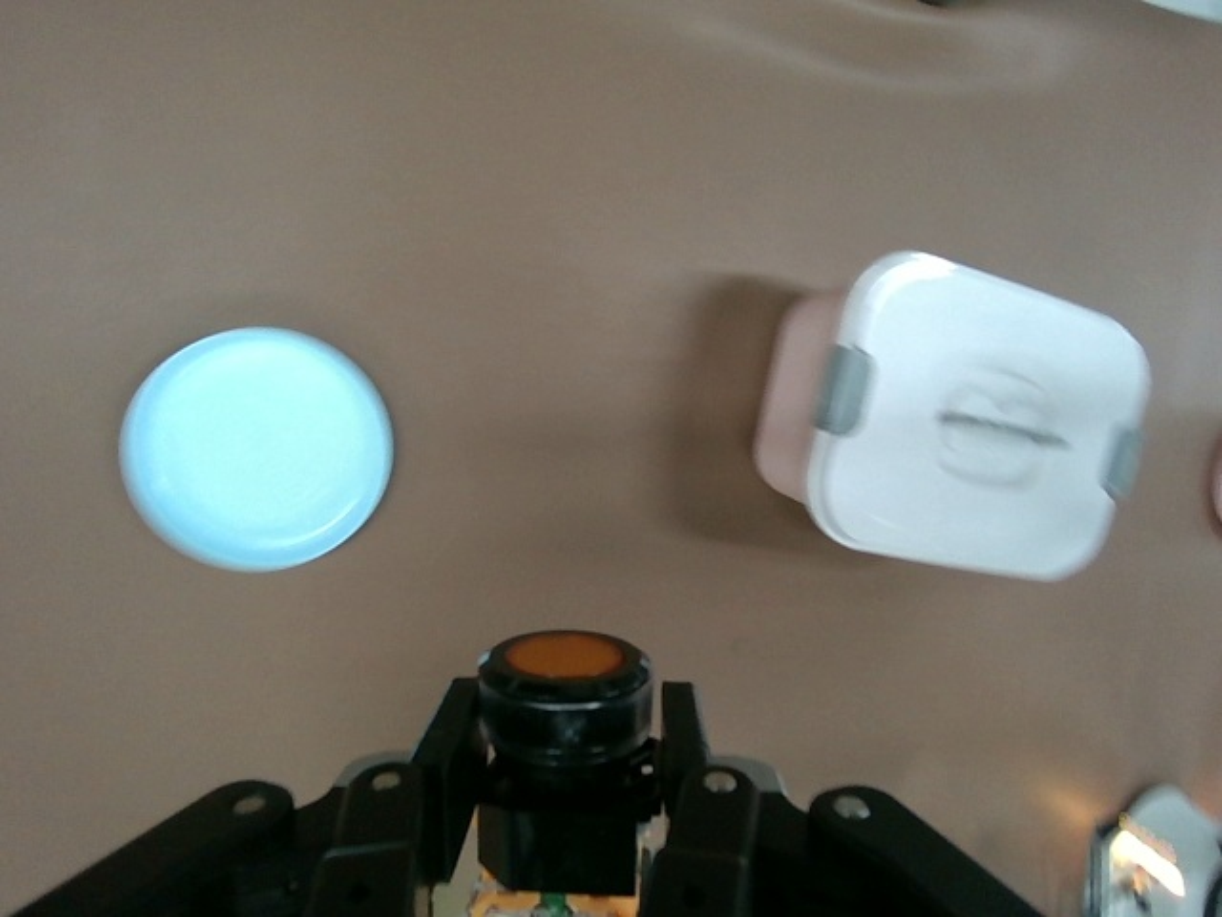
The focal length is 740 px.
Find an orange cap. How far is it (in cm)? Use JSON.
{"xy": [564, 660], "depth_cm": 15.6}
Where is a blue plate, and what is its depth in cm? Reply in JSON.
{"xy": [260, 449], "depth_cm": 57.8}
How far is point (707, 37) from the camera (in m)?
0.641
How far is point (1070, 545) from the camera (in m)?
0.674
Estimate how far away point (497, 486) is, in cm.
64.6
